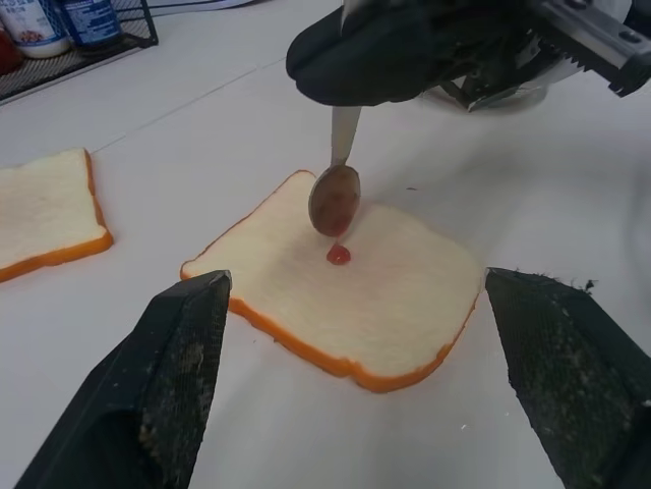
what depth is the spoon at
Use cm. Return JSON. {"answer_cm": 17.7}
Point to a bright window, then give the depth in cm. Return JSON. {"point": null, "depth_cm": null}
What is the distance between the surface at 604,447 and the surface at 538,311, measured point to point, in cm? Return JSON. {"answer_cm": 2.5}
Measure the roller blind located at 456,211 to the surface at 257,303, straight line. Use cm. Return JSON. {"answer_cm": null}
